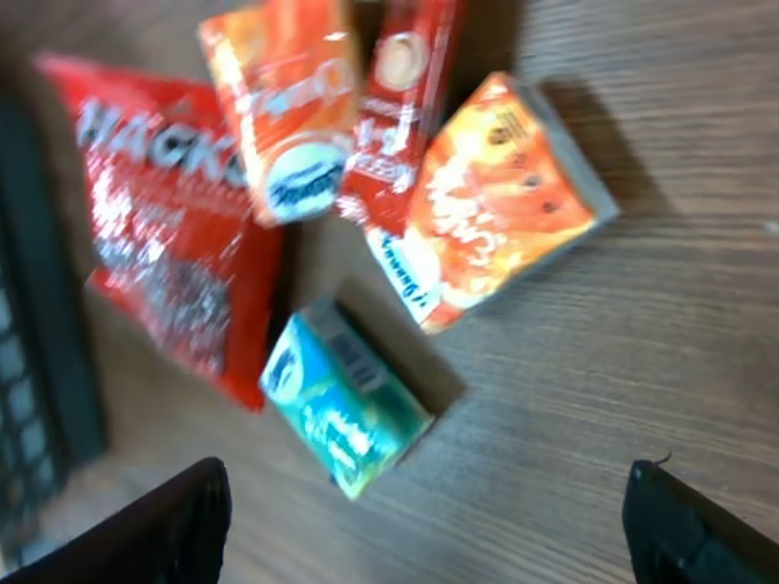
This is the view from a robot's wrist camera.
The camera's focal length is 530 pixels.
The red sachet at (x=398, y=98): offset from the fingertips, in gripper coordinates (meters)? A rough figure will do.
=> Left by 0.01 m, then up by 0.06 m, then forward by 0.10 m.
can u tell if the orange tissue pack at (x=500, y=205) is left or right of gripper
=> Right.
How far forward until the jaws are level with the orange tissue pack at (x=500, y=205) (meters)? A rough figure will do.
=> 0.07 m.
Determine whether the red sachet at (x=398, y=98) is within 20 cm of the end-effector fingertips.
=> Yes.
